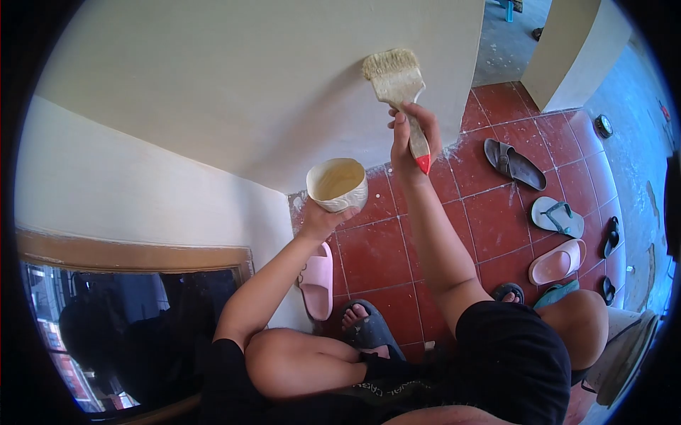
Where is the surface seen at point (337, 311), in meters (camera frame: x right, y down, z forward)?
(-0.034, 0.321, 0.612)

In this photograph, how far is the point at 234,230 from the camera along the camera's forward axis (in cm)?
45.8

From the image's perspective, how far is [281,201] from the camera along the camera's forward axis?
686mm

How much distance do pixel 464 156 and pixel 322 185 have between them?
457 millimetres

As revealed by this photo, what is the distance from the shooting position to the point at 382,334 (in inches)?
21.12

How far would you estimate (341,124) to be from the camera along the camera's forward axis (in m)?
0.42

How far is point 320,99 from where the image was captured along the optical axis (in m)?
0.33

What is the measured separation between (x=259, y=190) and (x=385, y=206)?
14.59 inches

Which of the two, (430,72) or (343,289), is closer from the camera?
(430,72)

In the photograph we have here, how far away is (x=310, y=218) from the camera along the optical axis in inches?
15.19

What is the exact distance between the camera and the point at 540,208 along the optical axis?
463 mm

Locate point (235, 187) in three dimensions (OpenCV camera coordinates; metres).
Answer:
(-0.279, -0.049, 0.488)

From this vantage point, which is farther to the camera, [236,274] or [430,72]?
[236,274]

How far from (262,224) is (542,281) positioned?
0.85m

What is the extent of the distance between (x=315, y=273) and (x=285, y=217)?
0.678 feet

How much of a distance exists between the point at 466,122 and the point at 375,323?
680 millimetres

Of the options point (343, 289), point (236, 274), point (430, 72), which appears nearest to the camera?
point (430, 72)

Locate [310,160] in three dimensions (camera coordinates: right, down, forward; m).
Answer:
(-0.100, -0.124, 0.565)

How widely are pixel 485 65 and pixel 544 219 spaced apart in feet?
2.04

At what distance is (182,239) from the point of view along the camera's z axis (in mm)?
303

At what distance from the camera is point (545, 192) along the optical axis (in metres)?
0.47

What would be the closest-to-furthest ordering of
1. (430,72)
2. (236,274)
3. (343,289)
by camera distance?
(430,72), (236,274), (343,289)
